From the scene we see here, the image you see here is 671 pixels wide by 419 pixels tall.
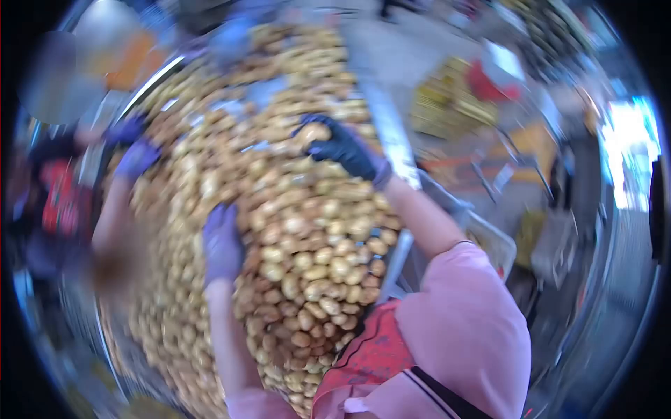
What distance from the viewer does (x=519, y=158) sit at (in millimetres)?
696

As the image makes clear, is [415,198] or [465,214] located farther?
[465,214]

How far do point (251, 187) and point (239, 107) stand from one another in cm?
22.4

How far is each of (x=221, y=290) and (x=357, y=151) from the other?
30.9 cm

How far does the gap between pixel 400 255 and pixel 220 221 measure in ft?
1.312

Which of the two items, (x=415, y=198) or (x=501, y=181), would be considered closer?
(x=415, y=198)

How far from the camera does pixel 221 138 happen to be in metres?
0.446

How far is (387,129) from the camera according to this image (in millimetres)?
480

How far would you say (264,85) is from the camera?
0.484 m

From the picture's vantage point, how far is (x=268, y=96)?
48.4 cm

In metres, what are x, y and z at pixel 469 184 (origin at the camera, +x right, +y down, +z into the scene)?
(0.879, -0.164, 1.233)

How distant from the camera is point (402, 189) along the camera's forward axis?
12.93 inches

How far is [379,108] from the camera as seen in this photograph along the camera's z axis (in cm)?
47.7

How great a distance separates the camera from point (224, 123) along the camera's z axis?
0.447 m

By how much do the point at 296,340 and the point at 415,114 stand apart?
1.435 m

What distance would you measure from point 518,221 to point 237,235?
7.363 ft

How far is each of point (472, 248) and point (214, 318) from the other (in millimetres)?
436

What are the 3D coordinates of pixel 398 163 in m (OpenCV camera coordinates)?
(0.144, -0.108, 0.486)

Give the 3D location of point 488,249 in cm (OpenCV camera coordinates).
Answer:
(89.7, 23.5, 102.6)

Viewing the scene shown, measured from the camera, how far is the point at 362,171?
1.083 feet
